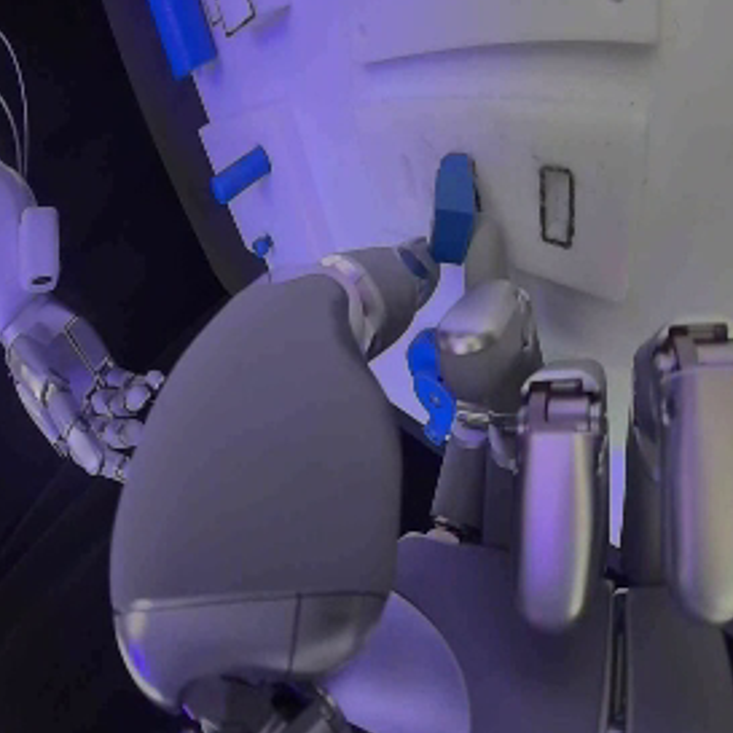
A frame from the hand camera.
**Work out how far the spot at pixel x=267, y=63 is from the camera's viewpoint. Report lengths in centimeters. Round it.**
18 centimeters

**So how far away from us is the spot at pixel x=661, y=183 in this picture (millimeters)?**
78 millimeters

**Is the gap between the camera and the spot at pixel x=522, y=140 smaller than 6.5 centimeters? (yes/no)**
no

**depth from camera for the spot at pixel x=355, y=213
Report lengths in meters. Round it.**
0.20 meters

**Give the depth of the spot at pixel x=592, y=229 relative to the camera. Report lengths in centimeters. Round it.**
10 centimeters

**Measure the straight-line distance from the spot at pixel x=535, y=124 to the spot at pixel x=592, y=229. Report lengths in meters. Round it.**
0.03 meters

